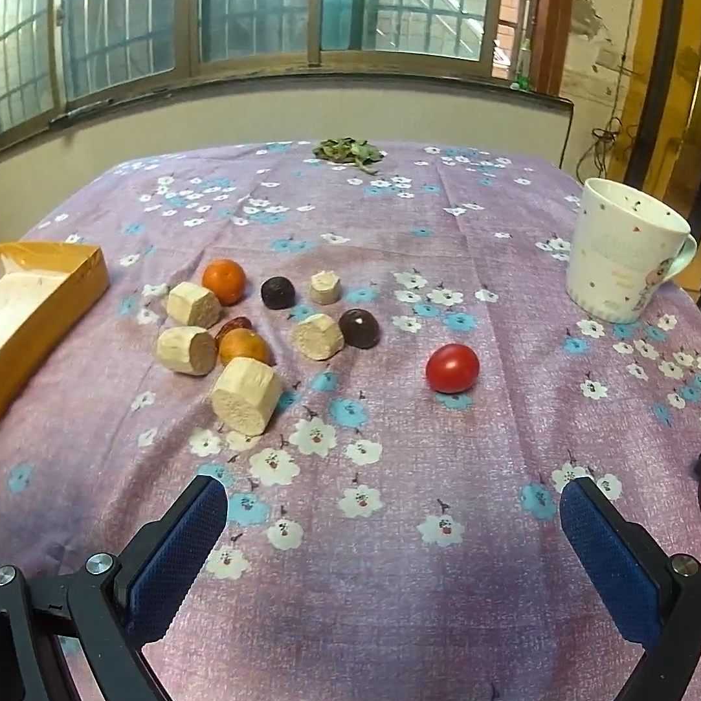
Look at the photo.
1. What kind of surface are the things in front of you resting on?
They are on a table covered with a purple cloth patterned with white and blue flowers.
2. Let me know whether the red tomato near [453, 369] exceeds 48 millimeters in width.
no
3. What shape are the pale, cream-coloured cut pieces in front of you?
They are short, roughly cylindrical chunks with flat ends.
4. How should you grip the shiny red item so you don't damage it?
Gently, with a light squeeze.
